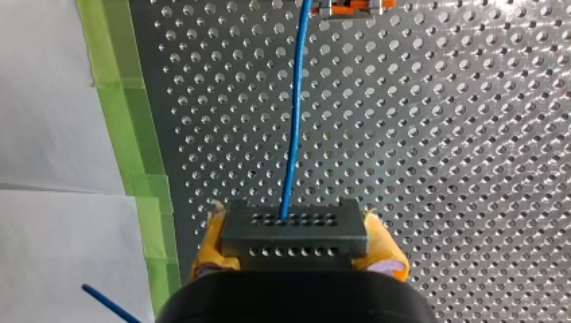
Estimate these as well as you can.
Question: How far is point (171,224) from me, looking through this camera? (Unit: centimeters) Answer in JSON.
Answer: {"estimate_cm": 45.8}

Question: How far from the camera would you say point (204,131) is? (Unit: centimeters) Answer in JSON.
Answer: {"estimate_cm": 40.7}

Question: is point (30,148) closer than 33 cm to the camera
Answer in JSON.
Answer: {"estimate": false}

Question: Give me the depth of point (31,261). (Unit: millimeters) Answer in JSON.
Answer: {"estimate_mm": 518}

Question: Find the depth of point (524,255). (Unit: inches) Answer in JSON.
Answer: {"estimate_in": 16.7}

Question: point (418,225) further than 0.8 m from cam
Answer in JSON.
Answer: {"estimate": false}

